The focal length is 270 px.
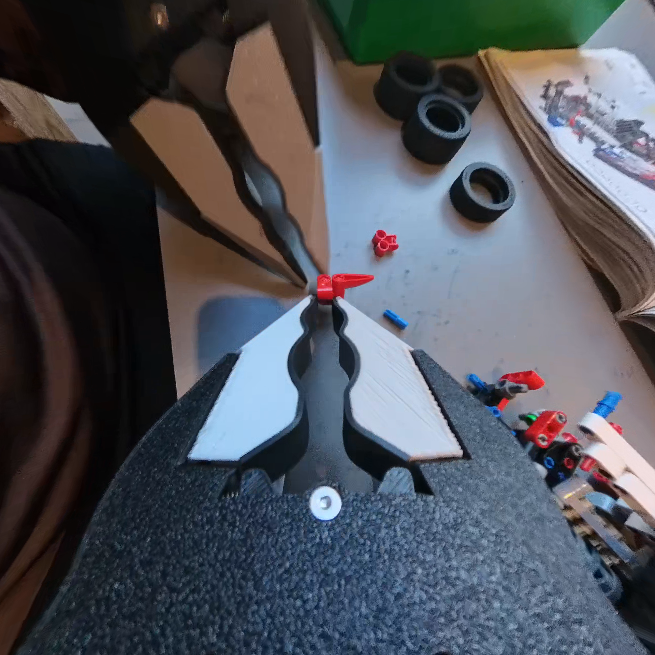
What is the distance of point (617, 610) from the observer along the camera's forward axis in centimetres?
10.9

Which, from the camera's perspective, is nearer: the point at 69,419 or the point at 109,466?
the point at 69,419

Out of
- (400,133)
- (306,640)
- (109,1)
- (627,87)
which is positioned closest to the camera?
(306,640)

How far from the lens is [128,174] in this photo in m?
0.282

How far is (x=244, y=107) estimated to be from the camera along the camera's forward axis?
10.7 cm

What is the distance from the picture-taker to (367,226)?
185 millimetres

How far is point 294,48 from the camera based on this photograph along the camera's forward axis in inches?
3.90

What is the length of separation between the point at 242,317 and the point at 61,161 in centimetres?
28.4

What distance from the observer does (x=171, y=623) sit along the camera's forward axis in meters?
0.038

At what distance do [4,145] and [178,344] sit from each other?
323mm

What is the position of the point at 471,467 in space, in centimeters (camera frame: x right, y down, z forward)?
(3.2, 3.2, 6.2)

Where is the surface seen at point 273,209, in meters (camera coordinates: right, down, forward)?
(-0.034, -0.075, 0.175)

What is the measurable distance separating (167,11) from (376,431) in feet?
0.485

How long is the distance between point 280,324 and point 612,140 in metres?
0.314

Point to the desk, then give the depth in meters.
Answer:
[478, 301], 0.184 meters

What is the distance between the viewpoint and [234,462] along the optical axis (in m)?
0.062

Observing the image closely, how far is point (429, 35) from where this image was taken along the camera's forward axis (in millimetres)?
221

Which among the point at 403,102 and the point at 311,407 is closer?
the point at 311,407
